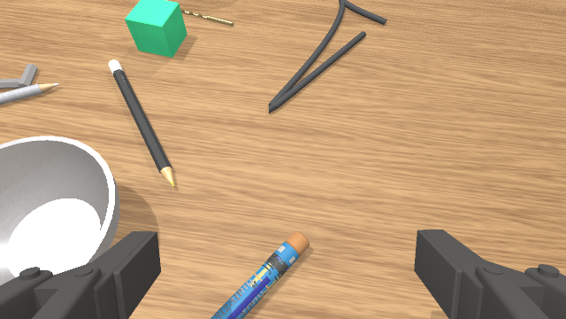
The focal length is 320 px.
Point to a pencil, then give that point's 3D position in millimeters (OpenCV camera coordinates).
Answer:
(141, 121), at (-102, -27, 228)

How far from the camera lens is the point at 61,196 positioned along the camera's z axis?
0.200 metres

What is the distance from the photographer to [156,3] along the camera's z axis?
260mm

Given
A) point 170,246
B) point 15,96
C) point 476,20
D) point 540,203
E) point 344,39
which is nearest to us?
point 170,246

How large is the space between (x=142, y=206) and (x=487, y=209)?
0.226 meters

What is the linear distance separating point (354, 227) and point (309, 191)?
0.037m

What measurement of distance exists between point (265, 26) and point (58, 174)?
21.0cm

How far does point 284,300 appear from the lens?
0.583ft

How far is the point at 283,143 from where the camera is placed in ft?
0.761

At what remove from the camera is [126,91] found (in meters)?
0.242

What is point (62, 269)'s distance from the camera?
178 mm

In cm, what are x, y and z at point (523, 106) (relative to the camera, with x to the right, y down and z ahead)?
(19.6, -4.3, 25.8)

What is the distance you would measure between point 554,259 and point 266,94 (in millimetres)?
222

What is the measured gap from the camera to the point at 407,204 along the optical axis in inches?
8.27

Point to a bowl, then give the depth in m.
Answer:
(54, 206), 0.197 m

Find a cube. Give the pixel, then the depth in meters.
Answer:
(156, 27), 0.248 meters

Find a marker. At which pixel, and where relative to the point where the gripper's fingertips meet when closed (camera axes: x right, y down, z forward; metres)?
(263, 278), offset (-0.012, 0.029, 0.049)

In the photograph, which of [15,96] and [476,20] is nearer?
[15,96]

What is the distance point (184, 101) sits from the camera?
0.249 m

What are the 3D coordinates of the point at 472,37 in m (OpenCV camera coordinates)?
(0.180, -0.115, 0.300)

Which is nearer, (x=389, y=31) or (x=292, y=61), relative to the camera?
(x=292, y=61)
